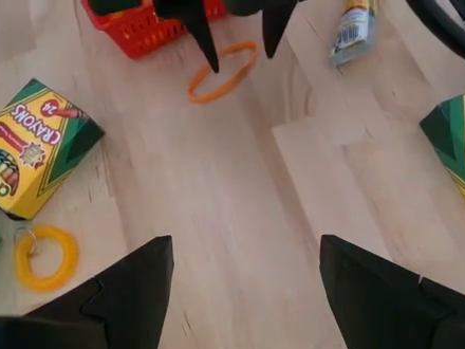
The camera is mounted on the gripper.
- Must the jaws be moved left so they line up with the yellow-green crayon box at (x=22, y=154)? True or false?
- true
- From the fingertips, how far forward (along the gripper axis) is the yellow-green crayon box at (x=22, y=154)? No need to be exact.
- Something like 7 in.
